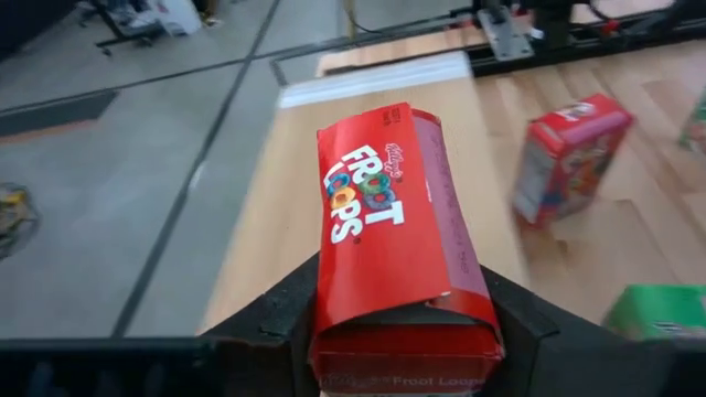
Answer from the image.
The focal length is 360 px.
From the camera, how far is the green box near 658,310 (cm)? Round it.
About 19 centimetres from the camera.
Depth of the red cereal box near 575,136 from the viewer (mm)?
Its depth is about 286 millimetres.
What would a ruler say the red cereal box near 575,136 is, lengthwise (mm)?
Roughly 133 millimetres.
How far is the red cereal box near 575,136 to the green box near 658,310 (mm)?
About 147 millimetres.
